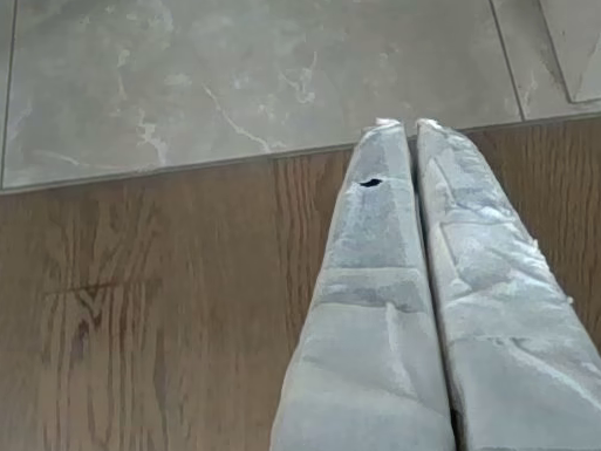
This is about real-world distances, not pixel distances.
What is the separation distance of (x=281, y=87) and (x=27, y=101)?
0.31 meters

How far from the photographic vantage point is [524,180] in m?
0.84

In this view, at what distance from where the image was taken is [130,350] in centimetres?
80.2

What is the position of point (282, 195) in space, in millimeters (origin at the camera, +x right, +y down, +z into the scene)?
(-20, -34, 858)

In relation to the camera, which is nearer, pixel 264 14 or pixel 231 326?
pixel 231 326

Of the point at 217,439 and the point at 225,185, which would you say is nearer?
the point at 217,439

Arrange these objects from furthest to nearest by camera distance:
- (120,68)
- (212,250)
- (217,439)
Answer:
(120,68)
(212,250)
(217,439)

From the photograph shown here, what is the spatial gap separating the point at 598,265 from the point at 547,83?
23.2 cm

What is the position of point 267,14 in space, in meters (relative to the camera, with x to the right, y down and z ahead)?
(-0.042, -0.268, 0.961)

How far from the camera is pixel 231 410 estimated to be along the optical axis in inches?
30.37

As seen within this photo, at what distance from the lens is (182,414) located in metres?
0.77

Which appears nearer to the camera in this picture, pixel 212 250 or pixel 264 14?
pixel 212 250

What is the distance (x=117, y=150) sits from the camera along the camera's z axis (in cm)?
89.5

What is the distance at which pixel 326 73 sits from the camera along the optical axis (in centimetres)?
91.9

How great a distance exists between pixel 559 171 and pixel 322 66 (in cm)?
30.7

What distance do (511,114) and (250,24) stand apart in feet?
1.13

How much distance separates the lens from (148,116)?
2.991ft

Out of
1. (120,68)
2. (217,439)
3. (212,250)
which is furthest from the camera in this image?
(120,68)

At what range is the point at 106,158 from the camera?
89.2 cm

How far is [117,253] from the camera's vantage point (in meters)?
0.84

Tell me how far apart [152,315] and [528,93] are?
1.641ft

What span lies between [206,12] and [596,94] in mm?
491

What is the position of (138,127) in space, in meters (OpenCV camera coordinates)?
(-0.191, -0.116, 0.907)
